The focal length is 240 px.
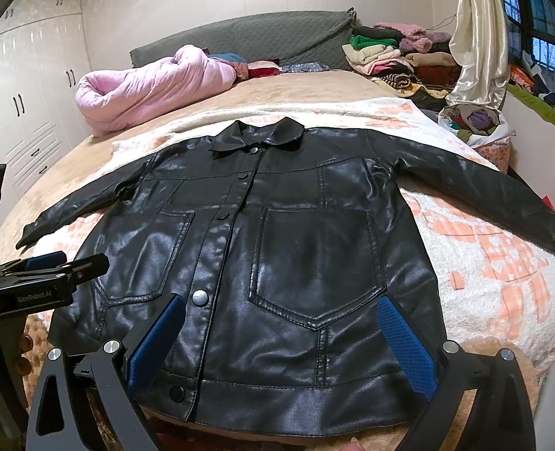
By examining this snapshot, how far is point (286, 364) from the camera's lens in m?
0.158

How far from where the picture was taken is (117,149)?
603 millimetres

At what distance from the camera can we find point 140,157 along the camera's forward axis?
485 mm

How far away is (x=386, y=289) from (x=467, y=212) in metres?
0.208

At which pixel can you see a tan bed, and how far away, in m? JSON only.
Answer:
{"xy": [302, 90], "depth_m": 0.950}

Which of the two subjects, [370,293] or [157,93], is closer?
[370,293]

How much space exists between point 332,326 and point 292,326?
0.033 meters

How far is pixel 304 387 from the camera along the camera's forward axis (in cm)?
14.2

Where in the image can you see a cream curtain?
(479,40)

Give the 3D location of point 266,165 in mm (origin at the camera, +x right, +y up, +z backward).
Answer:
(-19, 101, -386)

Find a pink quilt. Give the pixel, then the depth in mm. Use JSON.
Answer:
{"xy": [148, 86], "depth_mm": 862}

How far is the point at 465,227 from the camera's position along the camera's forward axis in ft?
0.781

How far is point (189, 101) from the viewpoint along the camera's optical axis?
3.390 feet

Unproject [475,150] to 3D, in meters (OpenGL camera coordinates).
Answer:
(1.177, 0.462, -0.983)

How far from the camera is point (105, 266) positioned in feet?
0.513

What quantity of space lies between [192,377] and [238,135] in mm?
446

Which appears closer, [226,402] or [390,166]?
[226,402]

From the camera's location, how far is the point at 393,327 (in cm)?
8.9

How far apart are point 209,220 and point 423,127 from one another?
1.854 feet

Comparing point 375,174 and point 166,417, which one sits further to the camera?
point 375,174
